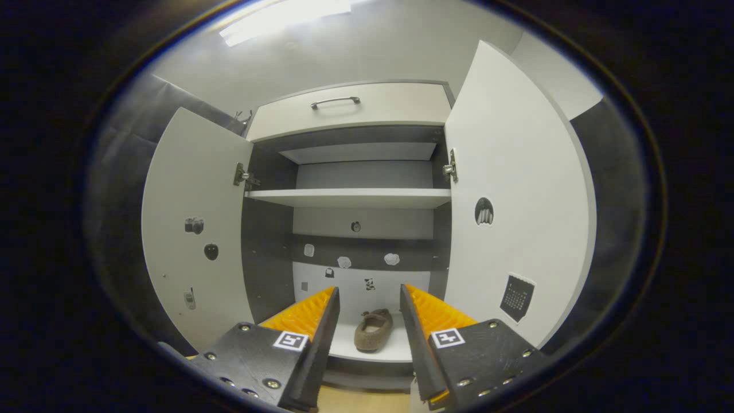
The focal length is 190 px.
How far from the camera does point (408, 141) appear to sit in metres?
0.401

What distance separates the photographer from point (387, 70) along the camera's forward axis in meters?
1.036

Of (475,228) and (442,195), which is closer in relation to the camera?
(475,228)

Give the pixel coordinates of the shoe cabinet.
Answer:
(355, 198)

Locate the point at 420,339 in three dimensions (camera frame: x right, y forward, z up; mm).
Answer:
(26, 68, -73)

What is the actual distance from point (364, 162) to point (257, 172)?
34.9cm

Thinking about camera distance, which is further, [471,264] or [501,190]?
[471,264]

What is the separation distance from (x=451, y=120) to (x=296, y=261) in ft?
2.208

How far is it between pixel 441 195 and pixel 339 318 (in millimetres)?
576

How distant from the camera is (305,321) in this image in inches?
3.46

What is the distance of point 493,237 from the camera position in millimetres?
152

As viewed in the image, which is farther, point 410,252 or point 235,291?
point 410,252

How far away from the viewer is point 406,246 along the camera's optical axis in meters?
0.573

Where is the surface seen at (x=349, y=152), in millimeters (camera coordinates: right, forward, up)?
(-54, 510, 192)

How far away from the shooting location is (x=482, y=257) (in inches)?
6.76

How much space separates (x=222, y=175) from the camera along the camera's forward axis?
0.967ft

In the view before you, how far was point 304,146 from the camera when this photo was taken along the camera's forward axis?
43.8 centimetres

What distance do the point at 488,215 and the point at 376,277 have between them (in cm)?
48.8
